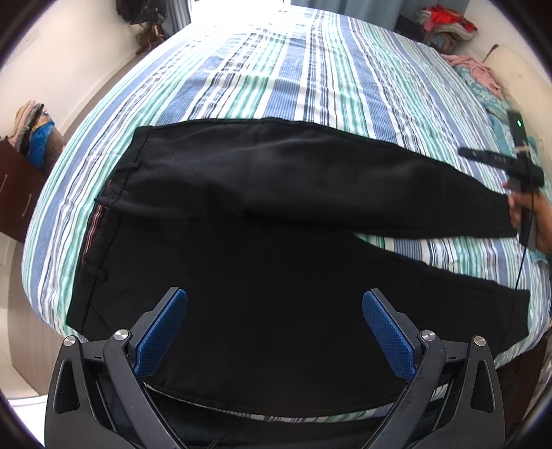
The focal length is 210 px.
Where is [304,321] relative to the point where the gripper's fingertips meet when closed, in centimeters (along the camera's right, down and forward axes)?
(3.1, 5.8, 6.9)

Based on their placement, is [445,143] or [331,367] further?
[445,143]

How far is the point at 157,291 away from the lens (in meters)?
0.200

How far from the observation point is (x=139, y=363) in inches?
2.17

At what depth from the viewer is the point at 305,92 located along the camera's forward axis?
1.194ft

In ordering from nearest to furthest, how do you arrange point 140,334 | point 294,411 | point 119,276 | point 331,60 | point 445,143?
1. point 140,334
2. point 294,411
3. point 119,276
4. point 445,143
5. point 331,60

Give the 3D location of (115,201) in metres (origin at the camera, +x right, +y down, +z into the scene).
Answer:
(-0.208, -0.037, 0.223)

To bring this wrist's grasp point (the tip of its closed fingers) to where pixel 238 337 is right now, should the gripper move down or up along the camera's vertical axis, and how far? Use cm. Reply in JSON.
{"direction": "down", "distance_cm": 7.2}

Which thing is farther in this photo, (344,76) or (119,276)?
(344,76)

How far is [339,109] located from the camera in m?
0.354

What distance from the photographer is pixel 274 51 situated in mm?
443

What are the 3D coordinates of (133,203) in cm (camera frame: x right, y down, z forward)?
(-17.6, -3.3, 22.5)

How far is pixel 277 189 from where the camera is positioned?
22.0cm

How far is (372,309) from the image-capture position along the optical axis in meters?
0.100

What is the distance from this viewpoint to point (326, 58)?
1.478 feet

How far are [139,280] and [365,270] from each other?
0.257 m

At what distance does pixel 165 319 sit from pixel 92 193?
12.69 inches

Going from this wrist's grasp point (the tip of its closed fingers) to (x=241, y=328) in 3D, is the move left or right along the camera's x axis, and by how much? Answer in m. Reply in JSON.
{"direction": "left", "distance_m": 0.031}

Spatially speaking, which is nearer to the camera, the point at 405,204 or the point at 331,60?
the point at 405,204

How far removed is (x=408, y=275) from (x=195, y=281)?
9.86 inches

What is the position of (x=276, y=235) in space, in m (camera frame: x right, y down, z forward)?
(0.003, 0.006, 0.226)

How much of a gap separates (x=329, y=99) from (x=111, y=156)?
1.419 ft

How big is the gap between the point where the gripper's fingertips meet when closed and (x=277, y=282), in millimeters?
83

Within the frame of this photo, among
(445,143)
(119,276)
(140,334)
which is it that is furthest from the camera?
(445,143)

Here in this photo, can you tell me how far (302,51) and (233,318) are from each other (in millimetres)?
672

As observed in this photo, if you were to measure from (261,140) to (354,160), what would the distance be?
0.457 ft

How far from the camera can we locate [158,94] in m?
0.356
